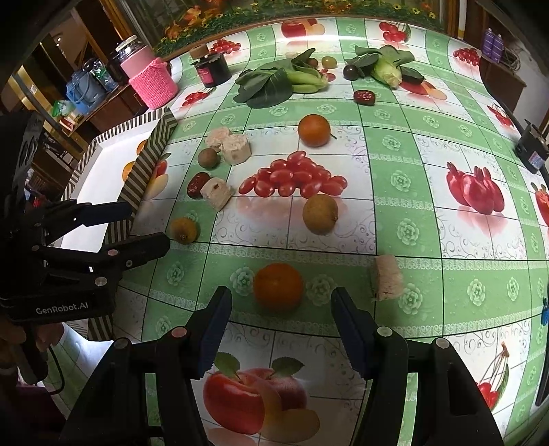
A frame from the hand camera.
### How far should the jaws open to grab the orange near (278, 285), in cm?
3 cm

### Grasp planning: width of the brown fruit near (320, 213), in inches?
1 in

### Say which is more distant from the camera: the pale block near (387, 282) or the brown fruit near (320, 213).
The brown fruit

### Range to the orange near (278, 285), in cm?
12 cm

